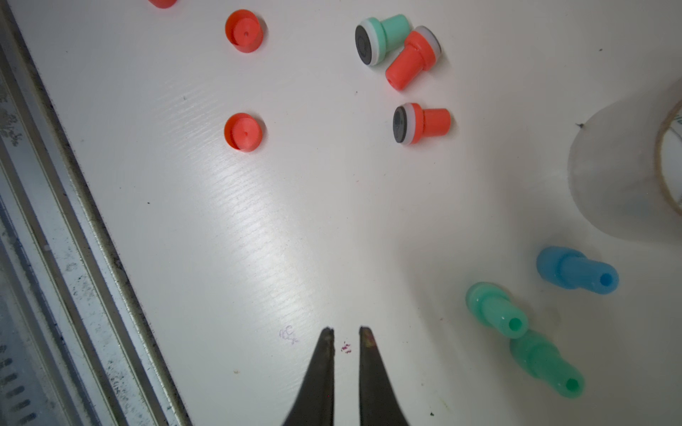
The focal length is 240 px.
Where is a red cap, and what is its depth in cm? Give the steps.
Pixel: (242, 25)
Endpoints: (227, 37), (260, 25)
Size in the image = √((260 - 227)² + (37 - 25)²) = 35 px
True size ≈ 2.7 cm
Distance from the camera = focal length · true size / size in the image = 240 · 2.7 / 35 = 18.5 cm
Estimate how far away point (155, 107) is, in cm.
19.1
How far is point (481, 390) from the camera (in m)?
0.19
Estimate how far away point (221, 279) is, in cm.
19.1
